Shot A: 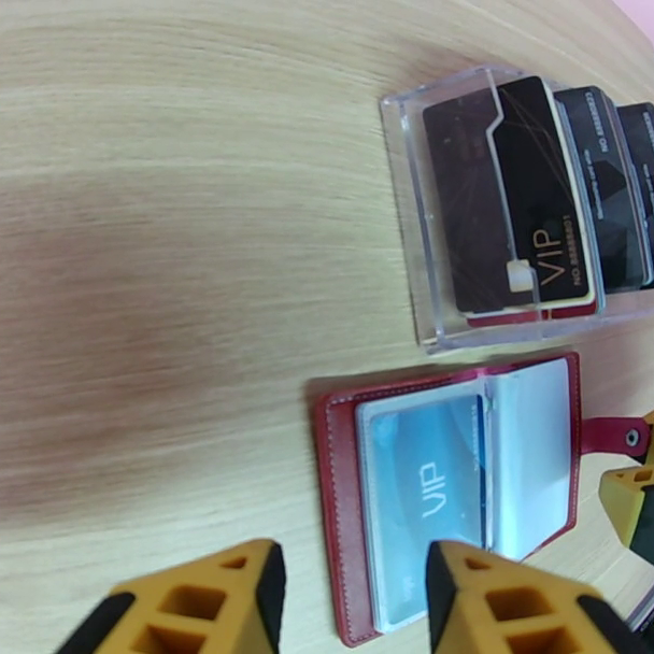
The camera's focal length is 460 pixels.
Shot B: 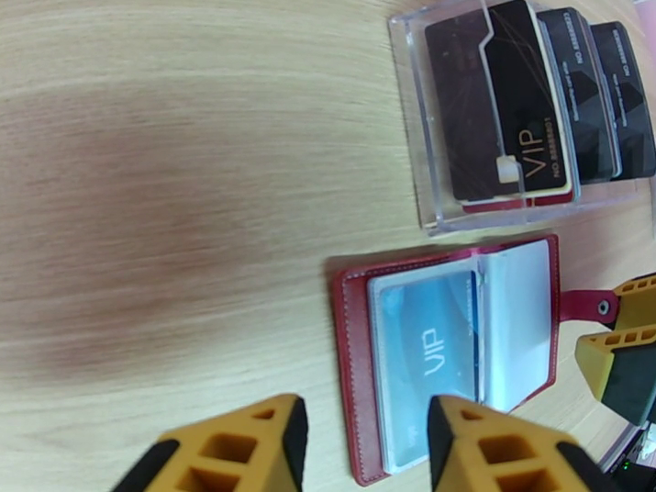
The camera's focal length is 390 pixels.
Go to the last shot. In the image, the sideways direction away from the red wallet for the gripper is left.
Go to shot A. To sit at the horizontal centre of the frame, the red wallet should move left.
